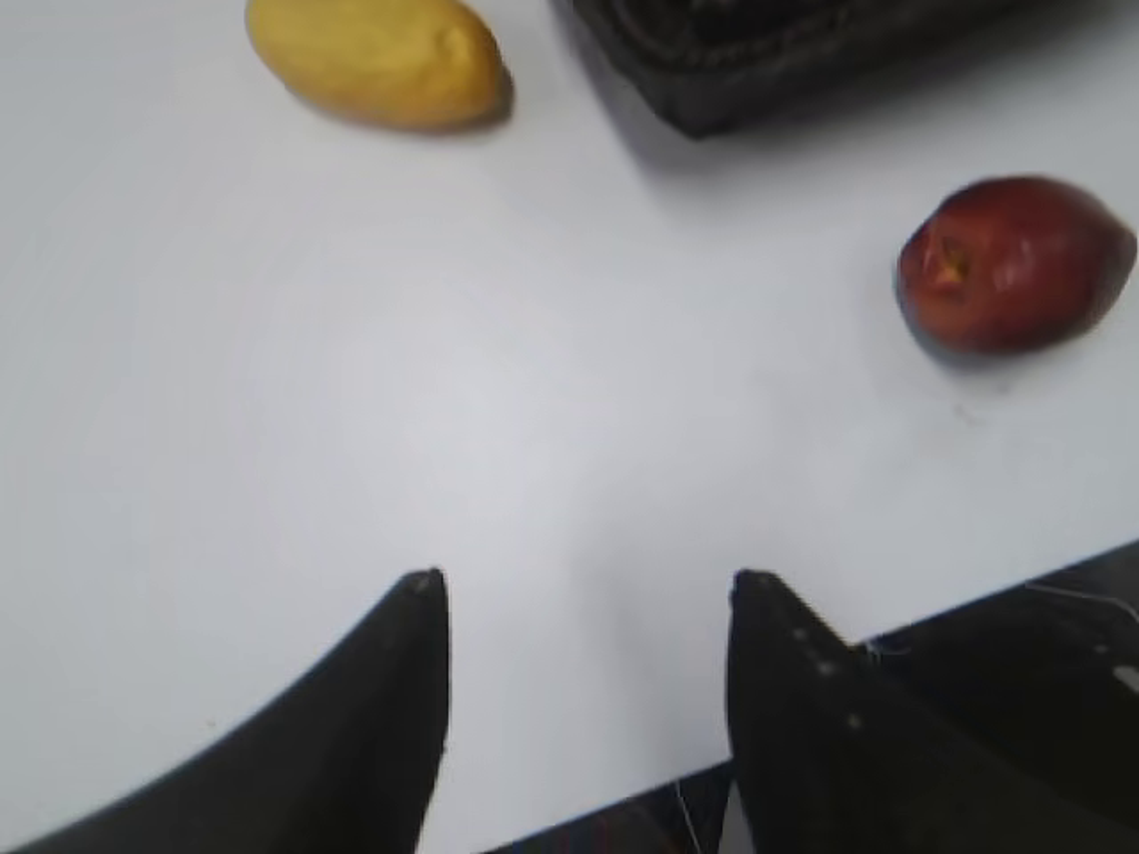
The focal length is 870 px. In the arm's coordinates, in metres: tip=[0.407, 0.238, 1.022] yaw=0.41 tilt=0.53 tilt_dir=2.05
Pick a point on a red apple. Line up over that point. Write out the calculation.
Red apple: at (1013, 262)
Where the gripper would land: (599, 565)
Error right in the picture ≈ 0.157 m
Error up in the picture ≈ 0.118 m
Picture right, in the arm's axes = (cos(yaw), sin(yaw)) = (cos(0.41), sin(0.41)) = (0.917, 0.399)
Picture up, in the arm's axes = (-sin(yaw), cos(yaw)) = (-0.399, 0.917)
Move = error right × picture right + error up × picture up = 0.157 × (0.917, 0.399) + 0.118 × (-0.399, 0.917) = (0.097, 0.171) m
Target = tip + move = (0.407, 0.238) + (0.097, 0.171) = (0.504, 0.409) m
Length of the move = √(0.097² + 0.171²) = 0.197 m
Lined up before the move (within 0.02 m)? 0.197 ≥ 0.02, so no
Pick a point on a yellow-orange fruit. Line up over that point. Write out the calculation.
Yellow-orange fruit: at (378, 59)
Where the gripper would land: (599, 565)
Error right in the picture ≈ -0.099 m
Error up in the picture ≈ 0.220 m
Picture right, in the arm's axes = (cos(yaw), sin(yaw)) = (cos(0.41), sin(0.41)) = (0.917, 0.399)
Picture up, in the arm's axes = (-sin(yaw), cos(yaw)) = (-0.399, 0.917)
Move = error right × picture right + error up × picture up = -0.099 × (0.917, 0.399) + 0.220 × (-0.399, 0.917) = (-0.179, 0.162) m
Target = tip + move = (0.407, 0.238) + (-0.179, 0.162) = (0.228, 0.400) m
Length of the move = √((-0.179)² + 0.162²) = 0.241 m
Lined up before the move (within 0.02 m)? 0.241 ≥ 0.02, so no
